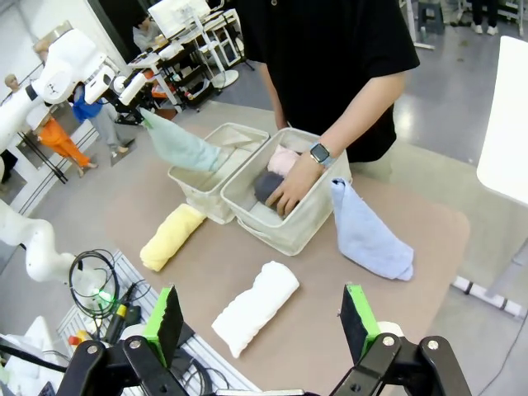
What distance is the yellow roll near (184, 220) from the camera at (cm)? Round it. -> 85
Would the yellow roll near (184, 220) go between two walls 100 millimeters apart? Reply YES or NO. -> YES
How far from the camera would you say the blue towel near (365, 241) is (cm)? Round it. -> 60
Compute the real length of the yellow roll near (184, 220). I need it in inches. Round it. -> 9
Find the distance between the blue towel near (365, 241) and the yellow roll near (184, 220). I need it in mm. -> 509
